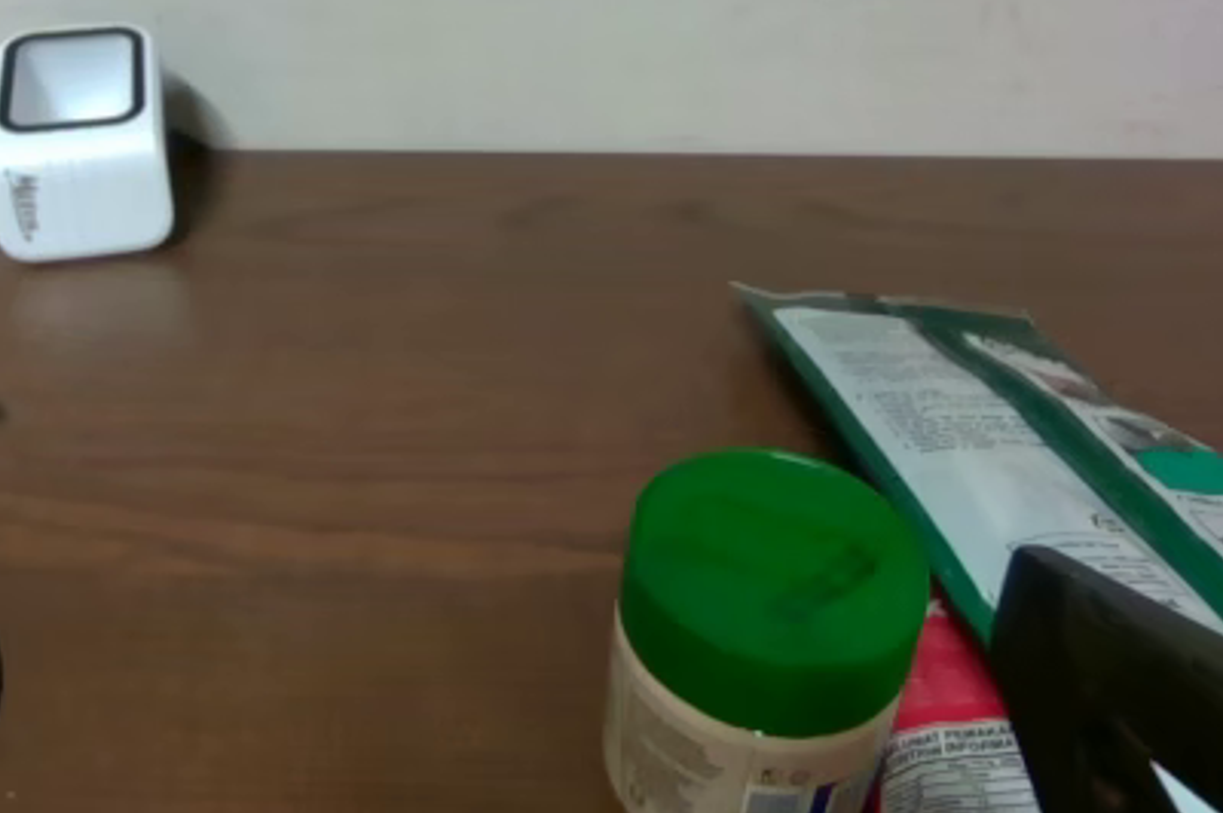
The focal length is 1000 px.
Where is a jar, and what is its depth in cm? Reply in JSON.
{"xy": [772, 588], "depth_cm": 20.7}
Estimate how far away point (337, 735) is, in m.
0.272
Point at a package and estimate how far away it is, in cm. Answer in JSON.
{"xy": [1004, 450], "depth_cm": 30.3}
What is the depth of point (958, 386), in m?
0.340
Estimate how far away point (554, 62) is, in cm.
58.2
